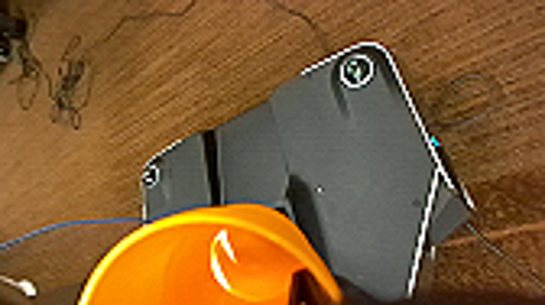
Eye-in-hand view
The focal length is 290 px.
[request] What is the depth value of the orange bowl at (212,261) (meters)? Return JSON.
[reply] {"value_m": 0.159}
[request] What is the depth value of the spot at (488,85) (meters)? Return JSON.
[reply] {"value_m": 0.609}
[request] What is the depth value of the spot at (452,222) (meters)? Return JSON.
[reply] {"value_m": 0.440}
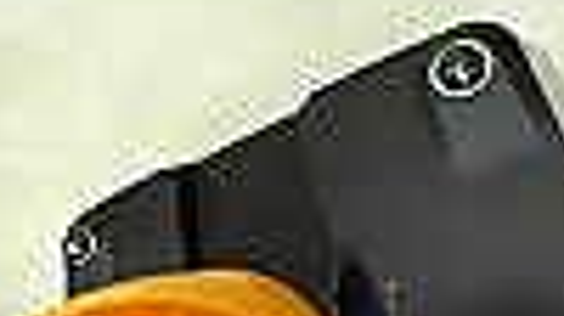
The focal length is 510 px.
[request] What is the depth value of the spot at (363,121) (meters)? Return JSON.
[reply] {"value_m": 0.516}
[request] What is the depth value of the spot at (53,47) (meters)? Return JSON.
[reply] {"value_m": 1.098}
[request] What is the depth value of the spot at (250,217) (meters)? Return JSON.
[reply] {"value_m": 0.619}
